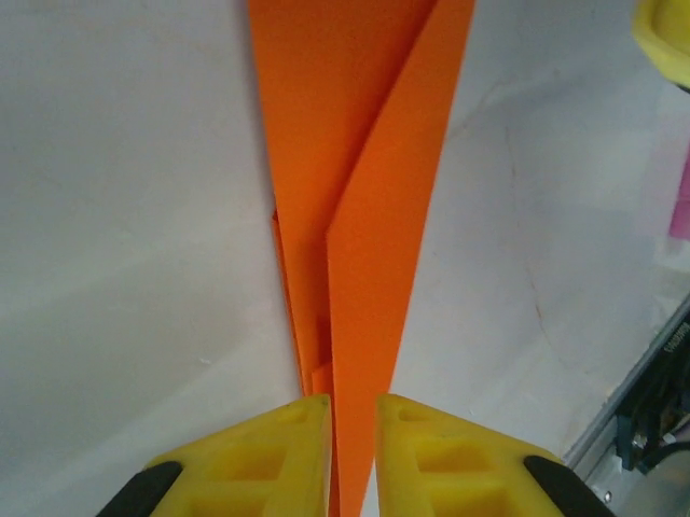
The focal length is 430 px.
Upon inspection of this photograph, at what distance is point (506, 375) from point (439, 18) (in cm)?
15.3

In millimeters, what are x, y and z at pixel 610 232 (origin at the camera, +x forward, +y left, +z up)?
(237, -150, 15)

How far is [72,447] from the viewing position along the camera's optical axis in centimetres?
9.0

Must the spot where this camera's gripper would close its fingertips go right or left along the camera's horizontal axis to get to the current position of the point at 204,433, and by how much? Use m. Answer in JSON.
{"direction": "left", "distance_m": 0.038}

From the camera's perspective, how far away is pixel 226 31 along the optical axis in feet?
0.302

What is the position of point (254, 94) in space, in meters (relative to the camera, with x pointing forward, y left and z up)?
(0.099, 0.021, 0.038)

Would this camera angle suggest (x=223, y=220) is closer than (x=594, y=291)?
Yes

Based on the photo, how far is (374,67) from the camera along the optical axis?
0.378 ft

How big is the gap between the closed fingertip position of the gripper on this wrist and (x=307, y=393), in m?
0.034

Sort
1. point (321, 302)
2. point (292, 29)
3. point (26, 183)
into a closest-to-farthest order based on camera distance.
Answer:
point (26, 183), point (292, 29), point (321, 302)

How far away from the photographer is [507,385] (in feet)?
0.659

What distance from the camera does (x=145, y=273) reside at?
0.092 meters

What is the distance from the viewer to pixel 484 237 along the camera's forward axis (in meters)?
0.165

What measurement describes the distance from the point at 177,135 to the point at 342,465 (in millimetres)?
109

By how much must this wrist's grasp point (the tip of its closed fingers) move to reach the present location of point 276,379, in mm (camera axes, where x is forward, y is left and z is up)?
(26, 21, 1)

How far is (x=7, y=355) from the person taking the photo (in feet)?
0.263

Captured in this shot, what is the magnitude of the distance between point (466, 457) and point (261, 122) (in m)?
0.083

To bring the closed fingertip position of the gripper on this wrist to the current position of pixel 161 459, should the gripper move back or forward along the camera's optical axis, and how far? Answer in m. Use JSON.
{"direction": "back", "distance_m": 0.028}

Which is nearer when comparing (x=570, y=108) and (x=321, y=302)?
(x=321, y=302)

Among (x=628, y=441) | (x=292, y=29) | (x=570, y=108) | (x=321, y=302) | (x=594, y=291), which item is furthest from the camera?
(x=628, y=441)

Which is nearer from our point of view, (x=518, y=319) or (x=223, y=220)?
(x=223, y=220)

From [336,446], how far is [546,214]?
0.440 ft

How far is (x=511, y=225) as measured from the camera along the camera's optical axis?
17.5 cm

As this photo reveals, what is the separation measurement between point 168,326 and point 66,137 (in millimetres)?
45

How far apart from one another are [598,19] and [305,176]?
0.165m

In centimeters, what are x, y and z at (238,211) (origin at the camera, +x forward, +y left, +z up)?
(10.2, 2.6, 1.1)

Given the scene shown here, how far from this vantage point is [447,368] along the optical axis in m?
0.169
